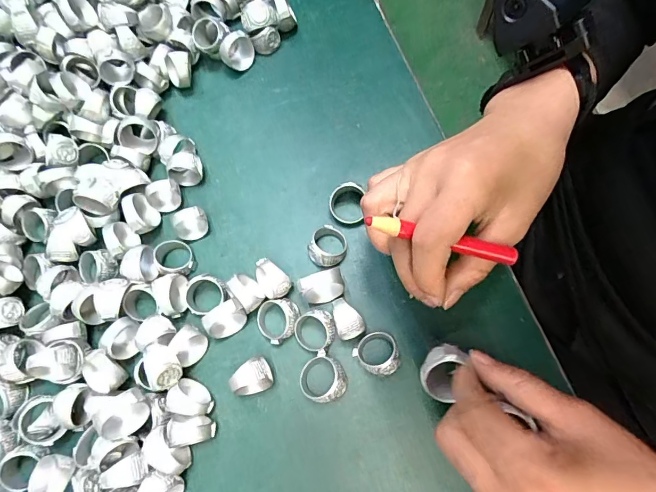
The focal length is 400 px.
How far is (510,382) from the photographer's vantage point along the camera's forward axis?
18.3cm

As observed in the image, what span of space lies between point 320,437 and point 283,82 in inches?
10.09

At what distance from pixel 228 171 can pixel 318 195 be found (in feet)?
0.234

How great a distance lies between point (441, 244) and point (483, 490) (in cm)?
9.8

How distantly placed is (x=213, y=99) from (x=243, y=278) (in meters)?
0.154

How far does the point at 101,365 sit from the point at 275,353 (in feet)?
0.343

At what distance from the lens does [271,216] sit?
283 mm

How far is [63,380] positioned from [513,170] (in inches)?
10.97

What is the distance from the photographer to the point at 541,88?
0.711 ft

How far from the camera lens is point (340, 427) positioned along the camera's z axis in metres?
0.238

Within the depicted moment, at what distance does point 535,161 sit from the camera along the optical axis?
0.187 m

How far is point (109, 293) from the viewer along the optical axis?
25.4cm

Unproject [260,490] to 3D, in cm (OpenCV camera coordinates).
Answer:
(-3.9, 14.2, 23.3)

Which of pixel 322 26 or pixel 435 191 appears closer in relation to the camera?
pixel 435 191

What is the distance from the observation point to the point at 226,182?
0.293 metres

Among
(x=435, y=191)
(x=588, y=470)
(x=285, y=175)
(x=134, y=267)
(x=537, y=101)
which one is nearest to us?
(x=588, y=470)

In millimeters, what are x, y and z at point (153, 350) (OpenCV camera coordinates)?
(-103, 62, 236)

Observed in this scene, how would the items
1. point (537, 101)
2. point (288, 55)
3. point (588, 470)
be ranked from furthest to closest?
point (288, 55), point (537, 101), point (588, 470)

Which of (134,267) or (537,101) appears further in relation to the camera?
(134,267)

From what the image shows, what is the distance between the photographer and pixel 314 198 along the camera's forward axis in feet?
0.926

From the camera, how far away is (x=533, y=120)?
20.1 centimetres

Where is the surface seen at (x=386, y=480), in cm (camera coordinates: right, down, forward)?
(3.4, 13.4, 22.9)

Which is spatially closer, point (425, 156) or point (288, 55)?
point (425, 156)
